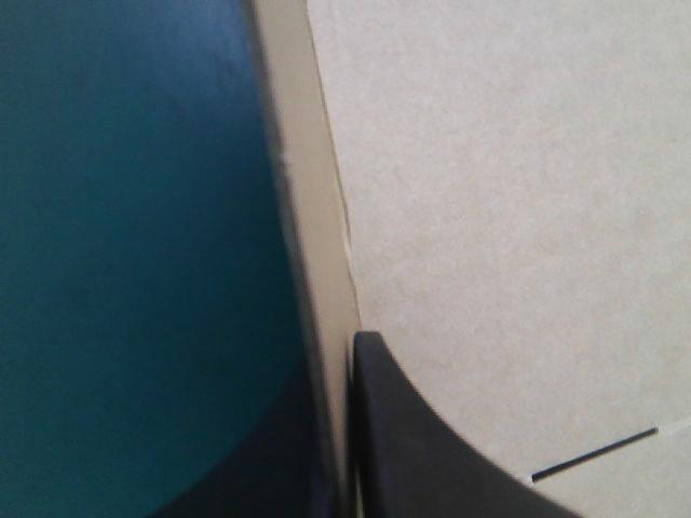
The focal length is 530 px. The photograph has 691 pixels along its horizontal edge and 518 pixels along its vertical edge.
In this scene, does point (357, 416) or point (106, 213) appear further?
point (106, 213)

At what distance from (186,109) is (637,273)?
0.187m

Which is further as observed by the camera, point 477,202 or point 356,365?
point 477,202

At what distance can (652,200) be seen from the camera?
21.2 cm

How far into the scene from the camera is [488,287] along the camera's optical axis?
8.34 inches

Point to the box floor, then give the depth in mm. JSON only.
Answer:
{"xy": [518, 215], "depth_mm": 208}

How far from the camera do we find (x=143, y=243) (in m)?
0.201

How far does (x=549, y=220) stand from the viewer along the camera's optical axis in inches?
8.23

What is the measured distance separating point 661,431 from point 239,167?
209 mm

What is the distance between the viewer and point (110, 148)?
0.192 metres

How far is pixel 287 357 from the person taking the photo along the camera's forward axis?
21.6 cm

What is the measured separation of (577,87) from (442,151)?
0.179ft

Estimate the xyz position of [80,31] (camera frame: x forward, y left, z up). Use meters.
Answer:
(0.182, 0.088, 0.068)

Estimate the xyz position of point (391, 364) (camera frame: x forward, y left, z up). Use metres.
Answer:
(0.099, -0.009, -0.025)

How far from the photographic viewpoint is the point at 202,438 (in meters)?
0.222

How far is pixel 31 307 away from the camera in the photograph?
20.4 cm

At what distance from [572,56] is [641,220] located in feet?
0.232
